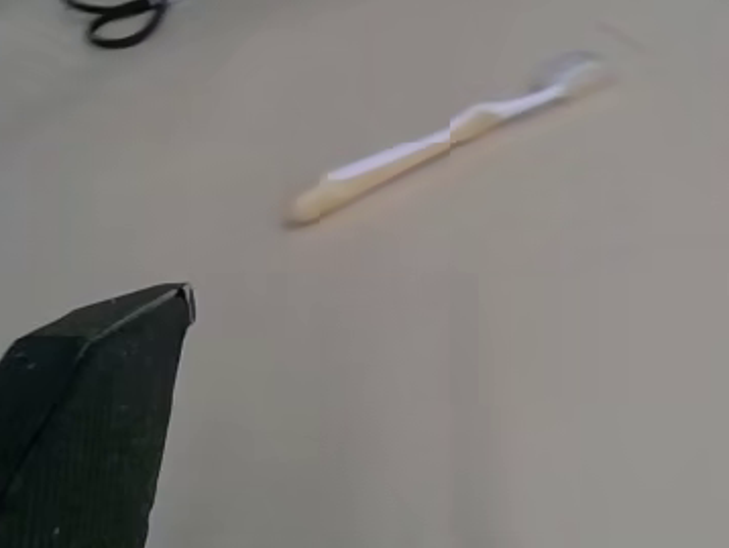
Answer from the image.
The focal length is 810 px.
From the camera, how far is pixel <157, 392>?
I'd say 9.4 cm.
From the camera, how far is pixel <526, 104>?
I'd say 37.4 cm.
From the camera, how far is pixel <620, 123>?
I'd say 37.0 cm.
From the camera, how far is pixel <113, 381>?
I'd say 8.1 cm.
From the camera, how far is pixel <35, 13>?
I'd say 48.0 cm.
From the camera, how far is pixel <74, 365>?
I'd say 7.5 cm.
